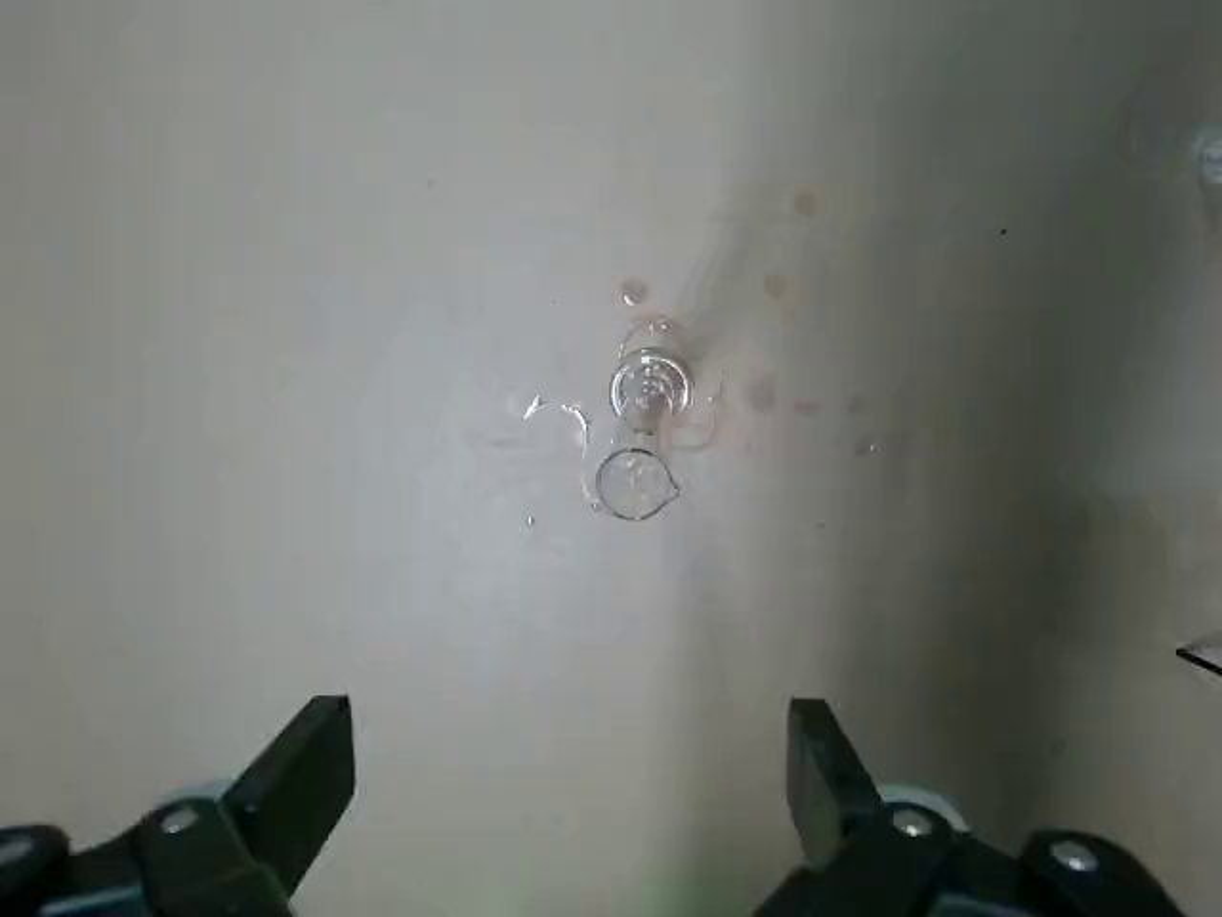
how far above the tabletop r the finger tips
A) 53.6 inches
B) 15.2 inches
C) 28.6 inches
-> B) 15.2 inches
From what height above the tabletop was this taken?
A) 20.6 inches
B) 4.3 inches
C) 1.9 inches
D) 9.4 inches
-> A) 20.6 inches
